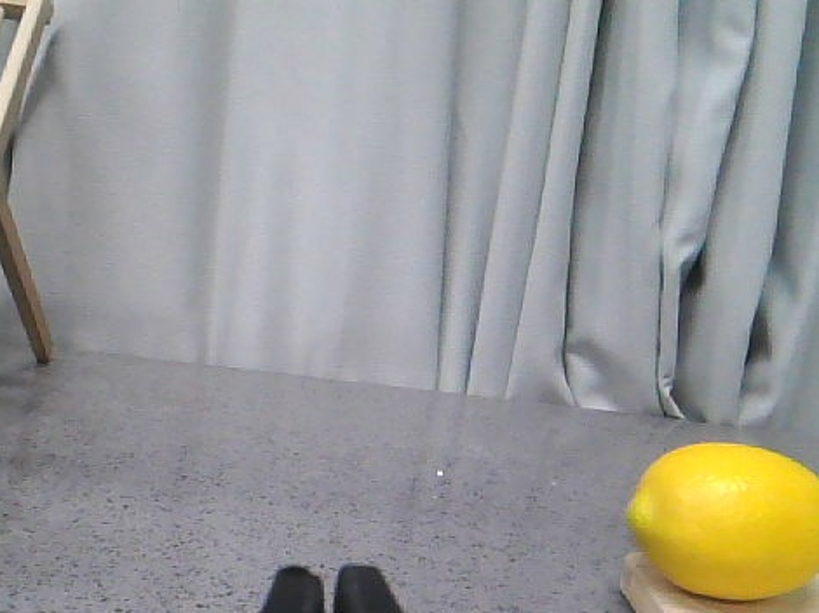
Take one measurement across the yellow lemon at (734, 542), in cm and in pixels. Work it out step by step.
Real span ≈ 6.2 cm
Edge pixels: (734, 444), (734, 599)
Span in the image = 599 - 444 = 155 px
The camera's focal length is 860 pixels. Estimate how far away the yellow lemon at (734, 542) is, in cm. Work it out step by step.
Depth = focal length · real span / span in the image = 860 · 6.2 / 155 = 34.4 cm
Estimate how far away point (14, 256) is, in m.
0.54
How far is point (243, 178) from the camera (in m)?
0.70
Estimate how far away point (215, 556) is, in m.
0.39
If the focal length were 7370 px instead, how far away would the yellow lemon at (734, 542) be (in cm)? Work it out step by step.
Depth = focal length · real span / span in the image = 7370 · 6.2 / 155 = 294.8 cm
